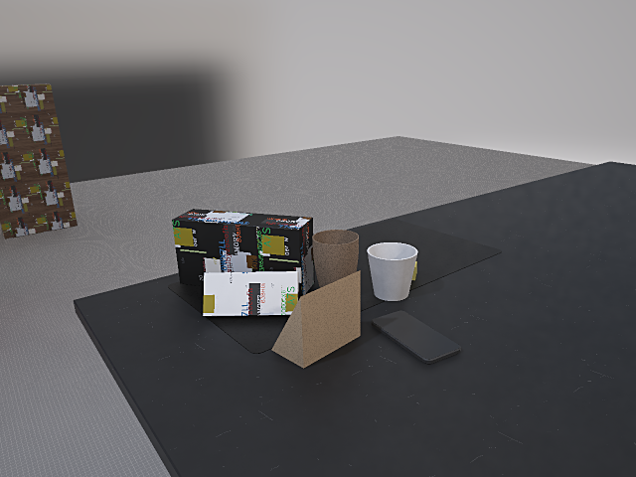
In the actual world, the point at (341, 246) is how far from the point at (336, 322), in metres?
0.166

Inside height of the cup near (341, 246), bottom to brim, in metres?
0.106

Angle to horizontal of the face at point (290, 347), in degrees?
90

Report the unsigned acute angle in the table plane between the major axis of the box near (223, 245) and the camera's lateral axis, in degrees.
18

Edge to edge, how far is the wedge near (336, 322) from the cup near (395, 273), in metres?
0.114

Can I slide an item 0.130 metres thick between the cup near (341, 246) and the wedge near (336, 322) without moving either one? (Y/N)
N

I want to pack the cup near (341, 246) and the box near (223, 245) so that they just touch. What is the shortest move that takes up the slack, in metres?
0.013

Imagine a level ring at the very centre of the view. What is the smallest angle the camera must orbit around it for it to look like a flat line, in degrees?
19

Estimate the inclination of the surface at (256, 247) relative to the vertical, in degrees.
0

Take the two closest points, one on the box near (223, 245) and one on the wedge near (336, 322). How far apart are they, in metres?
0.098

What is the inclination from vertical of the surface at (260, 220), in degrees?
90

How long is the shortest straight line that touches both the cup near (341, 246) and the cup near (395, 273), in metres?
0.015

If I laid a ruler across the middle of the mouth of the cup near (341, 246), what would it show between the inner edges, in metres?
0.080

